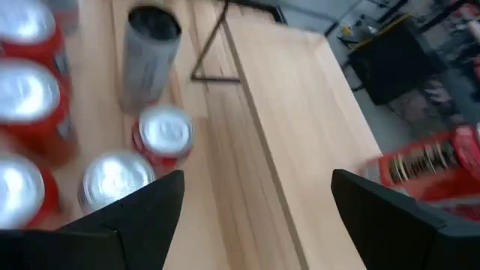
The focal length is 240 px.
The Coke can seen at [162, 130] is the destination. Which way should the red can seen at [31, 31] be pushed: left or right?
Answer: right
Picture-wise, does getting the red can seen at [31, 31] to the Coke can seen at [162, 130] require moving it down or up?
Answer: down
If the gripper wants to line up with the tall silver can seen at [154, 30], which way should it move laterally?
Answer: left
